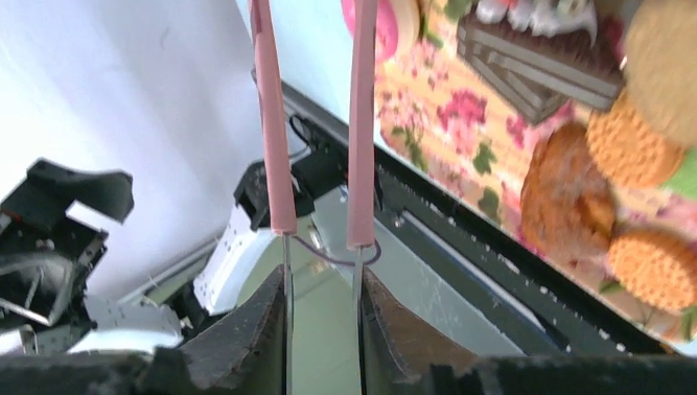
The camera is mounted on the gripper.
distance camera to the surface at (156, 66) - 752 mm
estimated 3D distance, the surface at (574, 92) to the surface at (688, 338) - 155 mm
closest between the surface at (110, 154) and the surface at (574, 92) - the surface at (574, 92)
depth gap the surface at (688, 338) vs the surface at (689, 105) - 88 mm
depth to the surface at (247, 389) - 65 mm
